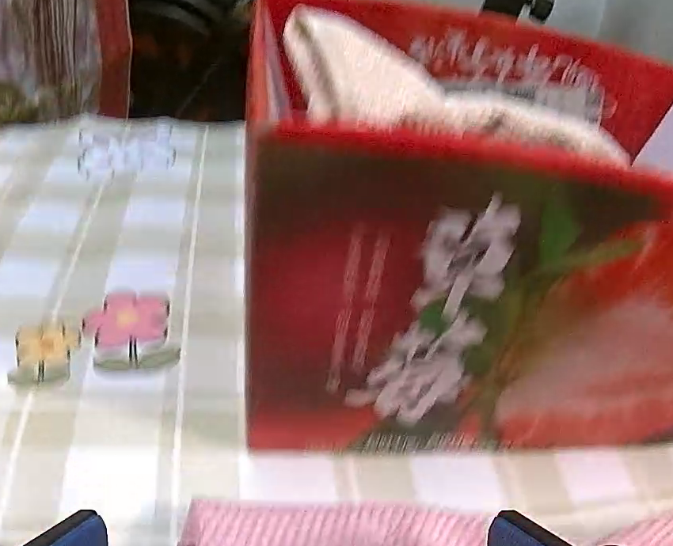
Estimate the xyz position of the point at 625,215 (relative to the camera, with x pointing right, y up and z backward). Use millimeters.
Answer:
(86, 20, -163)

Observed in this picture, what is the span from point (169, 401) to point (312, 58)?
5.81 inches

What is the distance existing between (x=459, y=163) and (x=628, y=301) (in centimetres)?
8.3

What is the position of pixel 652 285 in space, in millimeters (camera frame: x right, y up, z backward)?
(107, 0, -180)

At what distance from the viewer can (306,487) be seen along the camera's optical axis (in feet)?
0.679

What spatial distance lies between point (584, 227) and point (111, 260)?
0.238m

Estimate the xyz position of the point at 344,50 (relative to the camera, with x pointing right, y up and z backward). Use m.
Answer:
(0.004, 0.084, -0.211)

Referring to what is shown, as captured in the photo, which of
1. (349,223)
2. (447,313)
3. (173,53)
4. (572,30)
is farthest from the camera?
(572,30)

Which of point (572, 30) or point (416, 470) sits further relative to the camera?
point (572, 30)

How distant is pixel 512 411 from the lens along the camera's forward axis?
0.214 metres

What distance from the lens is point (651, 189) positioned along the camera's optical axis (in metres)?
0.158

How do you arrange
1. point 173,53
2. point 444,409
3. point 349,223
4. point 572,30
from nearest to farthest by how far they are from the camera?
1. point 349,223
2. point 444,409
3. point 173,53
4. point 572,30

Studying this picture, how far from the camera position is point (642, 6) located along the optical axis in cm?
94.7

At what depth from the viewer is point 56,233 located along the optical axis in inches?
12.62

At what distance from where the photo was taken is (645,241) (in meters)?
0.169

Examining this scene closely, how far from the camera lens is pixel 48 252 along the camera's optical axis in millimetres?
304

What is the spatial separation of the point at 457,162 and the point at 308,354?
7.7 cm

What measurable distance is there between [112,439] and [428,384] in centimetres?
12.3

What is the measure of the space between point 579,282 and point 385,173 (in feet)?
0.244

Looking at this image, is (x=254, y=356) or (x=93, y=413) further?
(x=93, y=413)

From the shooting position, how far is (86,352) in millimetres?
247

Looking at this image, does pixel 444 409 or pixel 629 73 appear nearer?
pixel 444 409

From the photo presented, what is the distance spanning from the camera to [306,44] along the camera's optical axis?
0.717 ft
